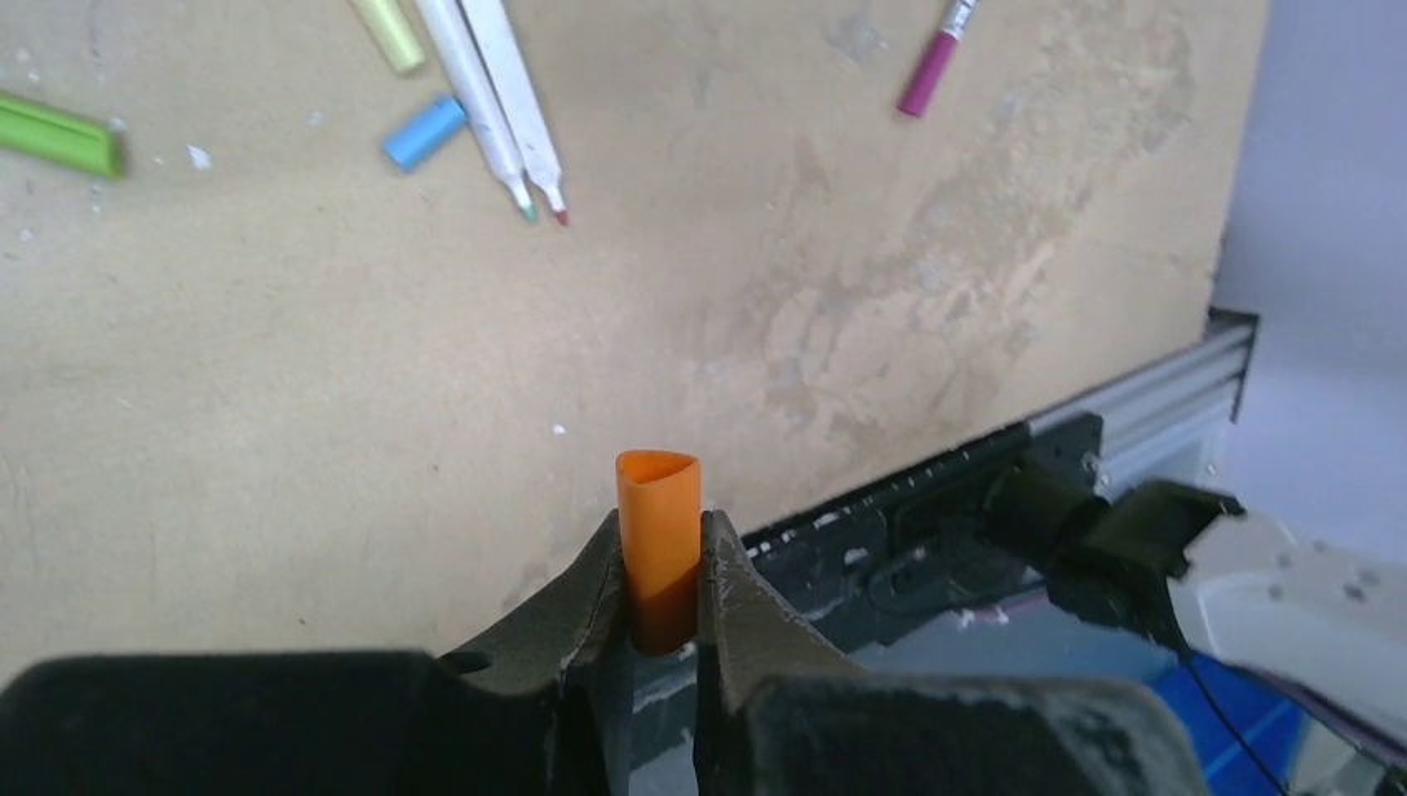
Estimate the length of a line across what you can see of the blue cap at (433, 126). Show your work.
Actual size: about 3.1 cm
Edge pixels: (392, 160), (459, 106)
Apparent size = sqrt((459 - 392)^2 + (160 - 106)^2) = 86 px
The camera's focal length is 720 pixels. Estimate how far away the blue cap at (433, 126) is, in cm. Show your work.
Depth = focal length * actual size / apparent size = 720 * 3.1 / 86 = 26.0 cm
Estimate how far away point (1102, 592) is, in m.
0.385
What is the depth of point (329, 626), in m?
0.306
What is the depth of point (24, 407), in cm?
23.1
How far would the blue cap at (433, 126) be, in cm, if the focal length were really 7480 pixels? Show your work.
Depth = focal length * actual size / apparent size = 7480 * 3.1 / 86 = 269.6 cm
